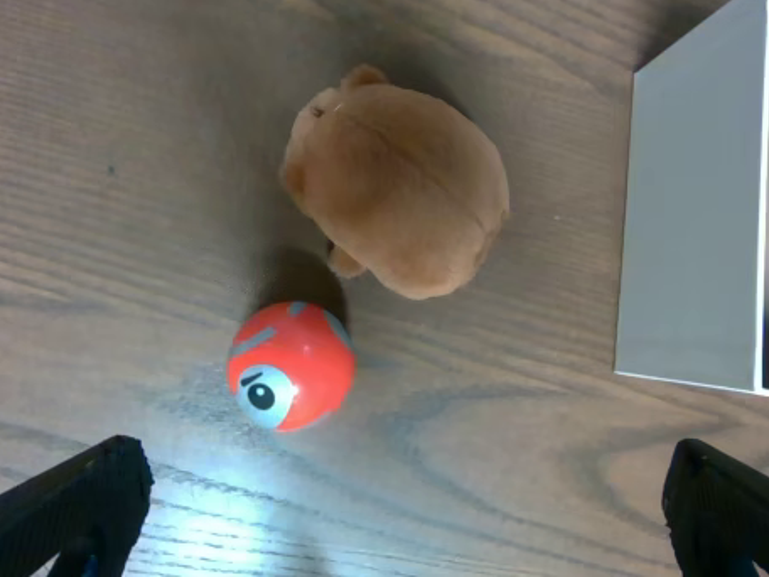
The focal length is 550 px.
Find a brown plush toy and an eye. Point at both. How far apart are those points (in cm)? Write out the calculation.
Brown plush toy: pixel (392, 169), depth ≈ 22.6 cm
Eye: pixel (265, 390), depth ≈ 22.9 cm
Offset in the image plane ≈ 10.6 cm
Depth offset = 22.9 - 22.6 = 0.3 cm
Straight-line distance = √(offset in the image plane² + depth offset²) = √(10.6² + 0.3²) = 10.6 cm
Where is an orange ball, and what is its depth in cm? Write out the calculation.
Pixel: (290, 351)
Edge pixels: (232, 393), (348, 335)
Size in pixels = √((348 - 232)² + (393 - 335)²) = 130 px
Actual size ≈ 5.6 cm
Distance = focal length · actual size / size in pixels = 550 · 5.6 / 130 = 23.7 cm
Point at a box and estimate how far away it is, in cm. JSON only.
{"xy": [756, 321], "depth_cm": 21.6}
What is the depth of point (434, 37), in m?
0.319
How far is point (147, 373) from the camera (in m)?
0.274
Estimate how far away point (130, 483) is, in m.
0.091
